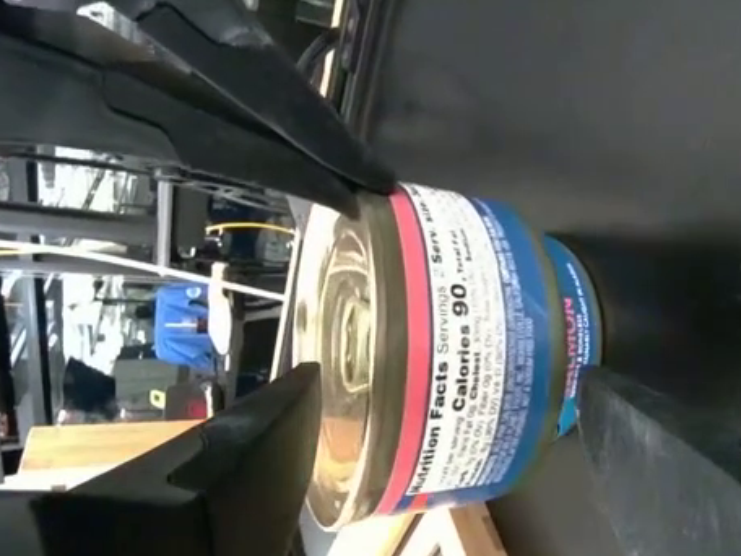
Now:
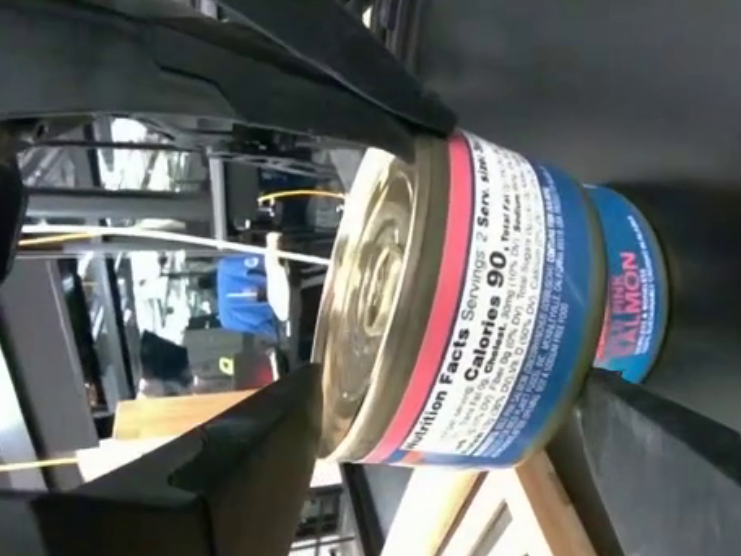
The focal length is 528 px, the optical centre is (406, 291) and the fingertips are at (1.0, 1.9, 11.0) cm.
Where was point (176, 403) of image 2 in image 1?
[100, 432]
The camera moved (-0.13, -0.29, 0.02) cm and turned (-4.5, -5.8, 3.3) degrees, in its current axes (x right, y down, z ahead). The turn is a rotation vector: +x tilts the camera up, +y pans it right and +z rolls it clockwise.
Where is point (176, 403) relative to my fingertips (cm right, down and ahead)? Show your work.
In image 1: (100, 432)
Lens distortion: small
With the camera's turn undone = (100, 432) rotated by (4.5, 5.8, -3.3) degrees = (179, 397)
Parallax in y = 397 - 403 = -6 px, too small to triangulate
Depth ≈ 20.8 cm
Right of the camera = (x - centre x) · depth / focal length = (176 - 406) · 20.8 / 528 = -9.1 cm
Down from the camera = (y - centre y) · depth / focal length = (403 - 291) · 20.8 / 528 = 4.4 cm
From the fingertips = (right, down, depth) - fingertips = (-9.1, 4.4, 20.8) - (1.0, 1.9, 11.0) = (-10.1, 2.5, 9.8) cm
Between the fingers? no
